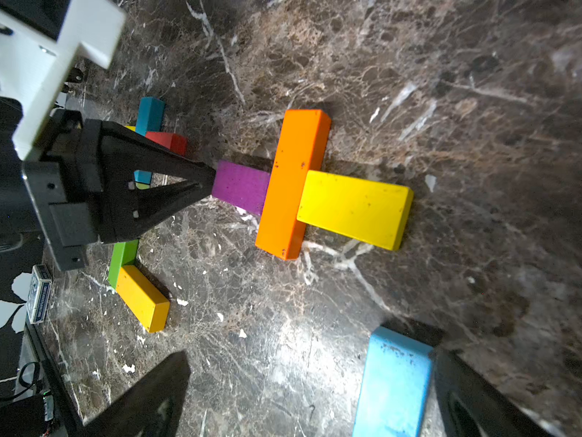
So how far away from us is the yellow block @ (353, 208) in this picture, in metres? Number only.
0.129
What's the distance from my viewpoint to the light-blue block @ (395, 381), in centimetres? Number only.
11.0
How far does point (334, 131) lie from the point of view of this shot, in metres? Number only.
0.157
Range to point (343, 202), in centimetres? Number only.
13.3
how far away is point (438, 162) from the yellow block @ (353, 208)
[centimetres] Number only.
4.7
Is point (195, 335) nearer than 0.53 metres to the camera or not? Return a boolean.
True
